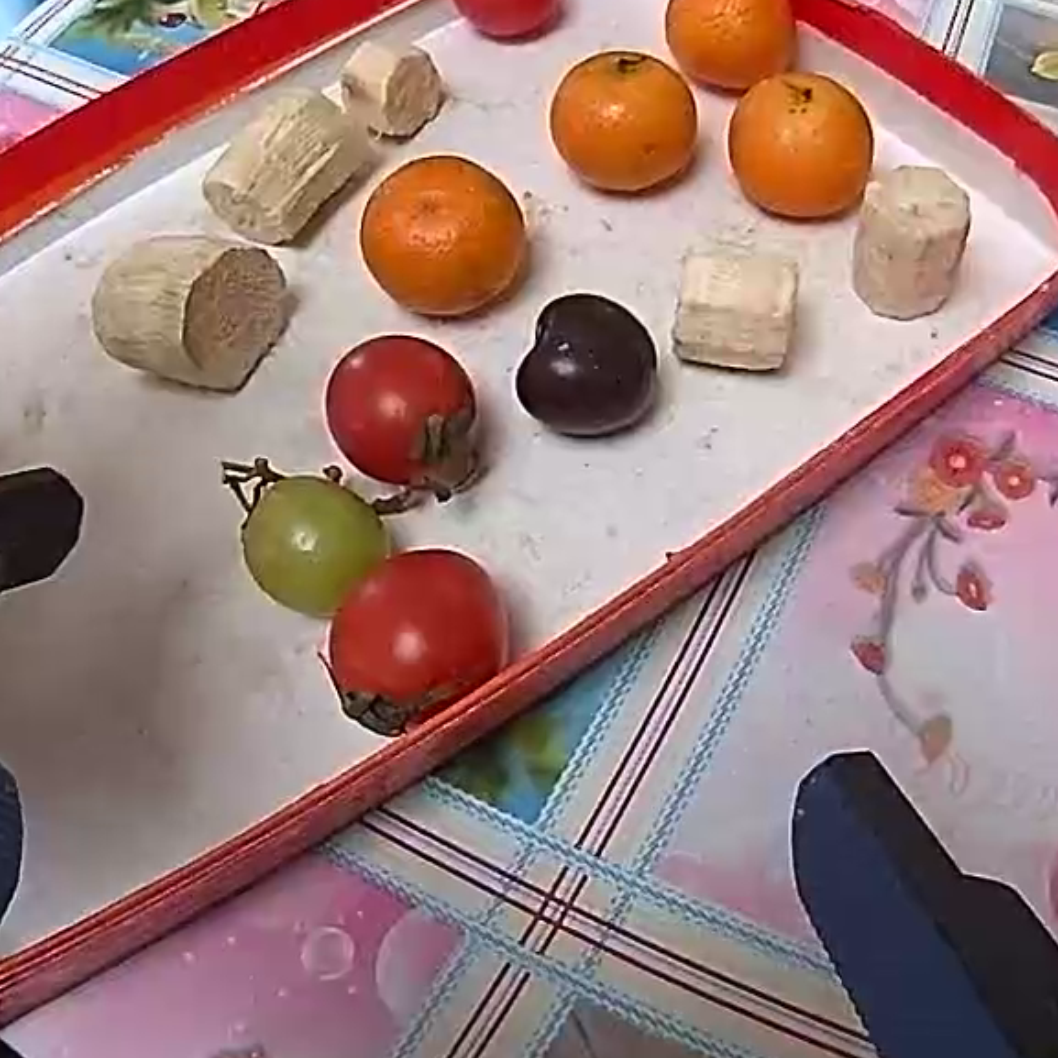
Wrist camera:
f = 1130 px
To swap the places of the green fruit near (314, 540) and the dark purple fruit near (589, 374), which way in the image must the dark purple fruit near (589, 374) move, right or left? Format: JSON Answer: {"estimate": "left"}
Seen from in front of a backlit sign showing this photo, does the red tomato near (417, 631) appear to the left or right of the dark purple fruit near (589, 374)? Format: JSON Answer: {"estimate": "left"}
Which vertical line of a 3x3 composition grid lies farther from the green fruit near (314, 540): right or left? Format: JSON Answer: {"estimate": "right"}
